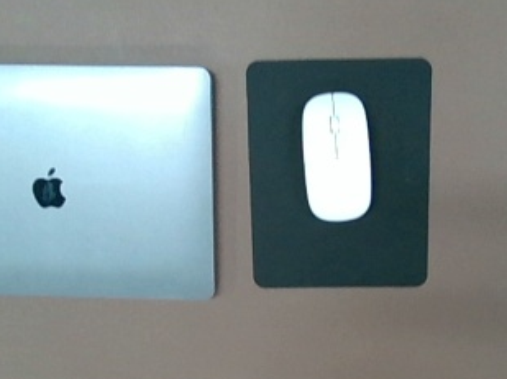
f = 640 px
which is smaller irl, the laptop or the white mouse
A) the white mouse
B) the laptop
A
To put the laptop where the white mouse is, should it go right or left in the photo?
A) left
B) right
B
